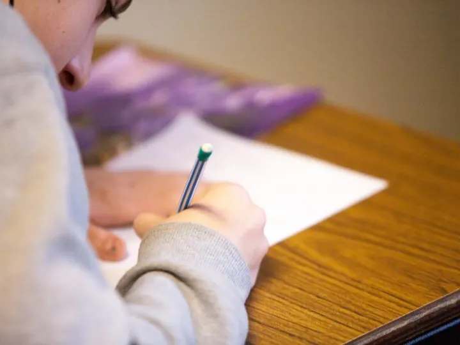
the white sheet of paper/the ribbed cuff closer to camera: The ribbed cuff
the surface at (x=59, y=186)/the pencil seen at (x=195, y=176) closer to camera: The surface at (x=59, y=186)
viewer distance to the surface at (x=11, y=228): 58.4 cm
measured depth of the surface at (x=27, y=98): 60.2 cm
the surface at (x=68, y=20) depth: 66.8 cm
